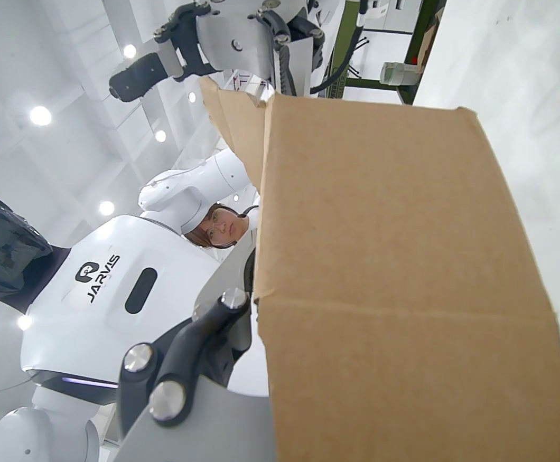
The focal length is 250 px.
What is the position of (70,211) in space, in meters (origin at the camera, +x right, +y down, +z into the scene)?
(-3.293, -0.307, 3.738)

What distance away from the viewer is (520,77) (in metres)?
0.240

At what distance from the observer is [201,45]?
171mm

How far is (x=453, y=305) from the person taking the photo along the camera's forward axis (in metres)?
0.060

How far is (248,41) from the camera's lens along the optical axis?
157 mm

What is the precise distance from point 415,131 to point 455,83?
0.399 meters

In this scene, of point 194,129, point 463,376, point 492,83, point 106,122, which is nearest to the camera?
point 463,376

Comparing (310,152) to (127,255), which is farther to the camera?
(127,255)

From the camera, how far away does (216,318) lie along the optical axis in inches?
3.04

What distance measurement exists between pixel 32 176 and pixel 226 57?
15.177ft

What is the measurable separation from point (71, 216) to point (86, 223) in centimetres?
25.2

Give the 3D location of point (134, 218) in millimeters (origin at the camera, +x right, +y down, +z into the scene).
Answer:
(-264, -23, 447)

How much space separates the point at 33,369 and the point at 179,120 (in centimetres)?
576.6

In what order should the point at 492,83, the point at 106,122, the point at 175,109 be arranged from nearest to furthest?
the point at 492,83, the point at 106,122, the point at 175,109

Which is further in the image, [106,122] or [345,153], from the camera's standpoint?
[106,122]

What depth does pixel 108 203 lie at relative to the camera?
13.633 ft

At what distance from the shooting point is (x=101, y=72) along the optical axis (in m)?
3.651

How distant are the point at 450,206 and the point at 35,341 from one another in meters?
0.490

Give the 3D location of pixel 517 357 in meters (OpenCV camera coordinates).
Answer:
(0.055, 0.029, 0.054)

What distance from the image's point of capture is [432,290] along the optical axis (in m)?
0.062

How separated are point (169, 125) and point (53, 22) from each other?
2232mm

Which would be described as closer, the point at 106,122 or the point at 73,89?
the point at 73,89

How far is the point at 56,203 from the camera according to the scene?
11.691 feet
